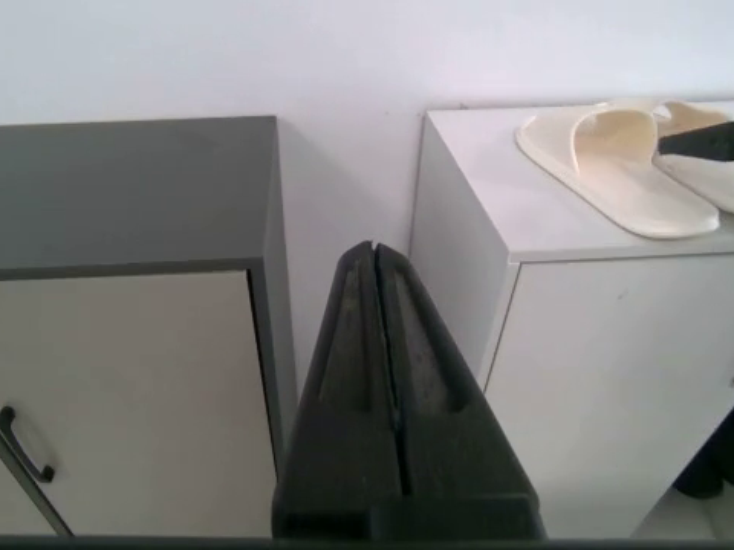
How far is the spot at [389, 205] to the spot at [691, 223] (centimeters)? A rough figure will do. It comes to 37 cm.
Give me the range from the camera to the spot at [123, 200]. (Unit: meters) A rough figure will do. Maybe 0.41 m.
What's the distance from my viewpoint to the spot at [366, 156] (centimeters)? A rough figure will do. It's 64 cm away.
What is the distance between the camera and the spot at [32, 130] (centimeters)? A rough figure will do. That's 53 cm.
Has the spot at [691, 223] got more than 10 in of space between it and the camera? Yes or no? yes
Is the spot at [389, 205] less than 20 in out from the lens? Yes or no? no
